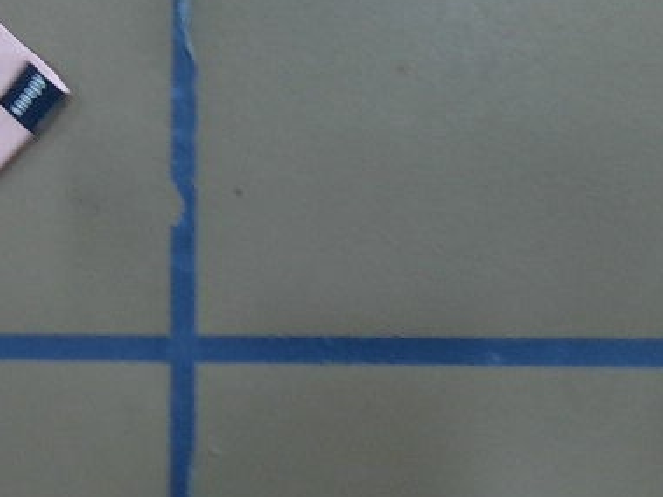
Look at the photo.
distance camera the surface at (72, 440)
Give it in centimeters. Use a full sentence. From the lens, the surface at (72, 440) is about 28.4 cm away.
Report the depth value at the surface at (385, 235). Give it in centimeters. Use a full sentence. In camera coordinates, the surface at (385, 235) has a depth of 28.6 cm.
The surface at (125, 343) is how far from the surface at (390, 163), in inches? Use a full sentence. The distance from the surface at (390, 163) to the surface at (125, 343) is 4.5 in.
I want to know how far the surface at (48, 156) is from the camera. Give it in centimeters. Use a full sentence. Relative to the camera, the surface at (48, 156) sits at a depth of 29.6 cm.
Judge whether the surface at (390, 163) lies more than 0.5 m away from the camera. no
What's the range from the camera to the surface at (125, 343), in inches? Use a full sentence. The estimated depth of the surface at (125, 343) from the camera is 11.3 in.
